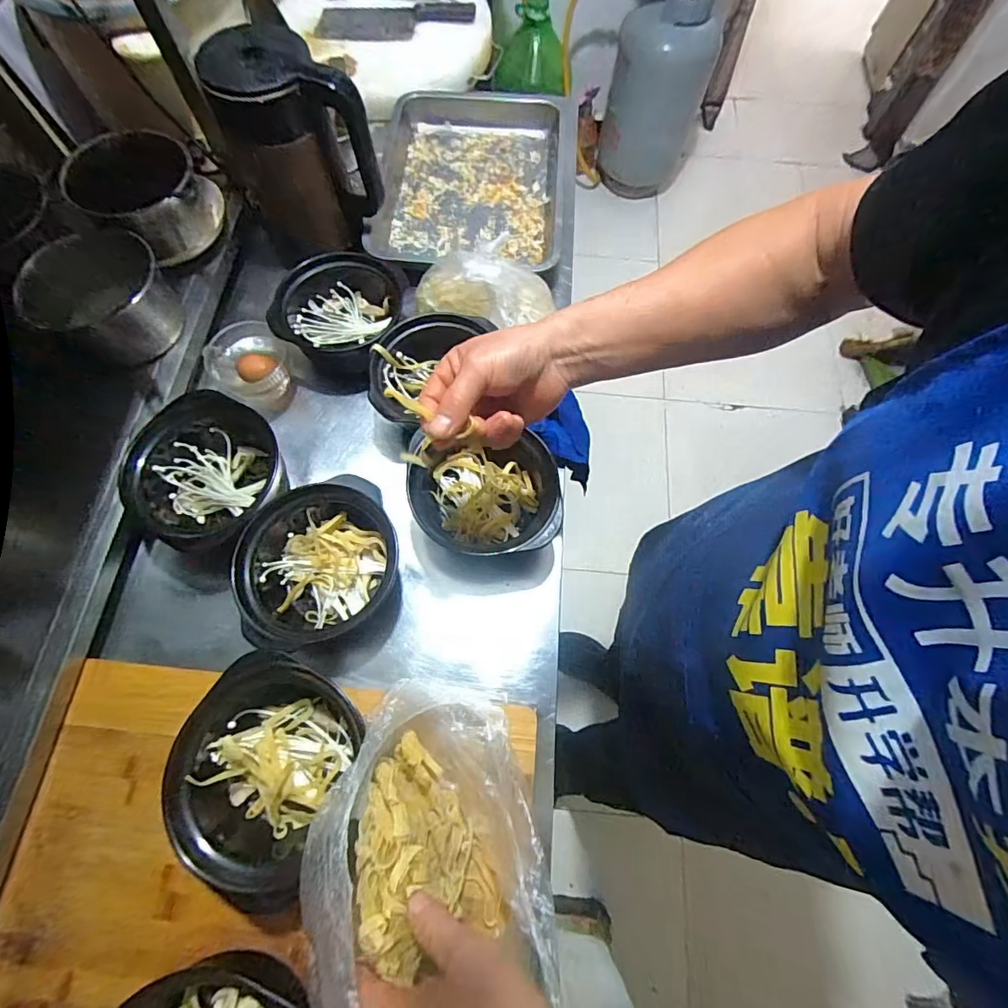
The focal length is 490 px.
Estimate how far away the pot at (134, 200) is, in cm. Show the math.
Endpoints: (79, 147), (220, 237)
Physical span ≈ 22.2 cm
Span in pixels = √((220 - 79)² + (237 - 147)²) = 167 px
Depth = focal length × physical span / span in pixels = 490 × 22.2 / 167 = 65.1 cm
